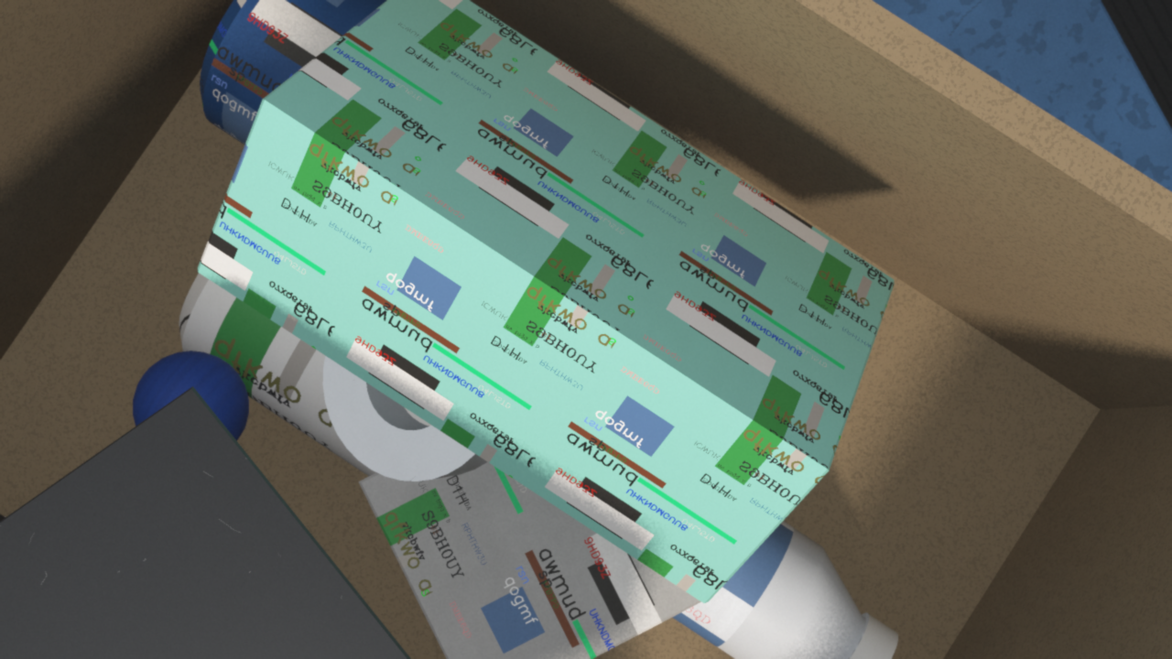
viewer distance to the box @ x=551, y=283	36 cm
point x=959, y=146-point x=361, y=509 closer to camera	point x=959, y=146
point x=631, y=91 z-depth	57 cm
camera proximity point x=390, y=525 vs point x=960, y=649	point x=390, y=525
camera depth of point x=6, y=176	49 cm
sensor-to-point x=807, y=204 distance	56 cm
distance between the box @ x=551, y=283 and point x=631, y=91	22 cm
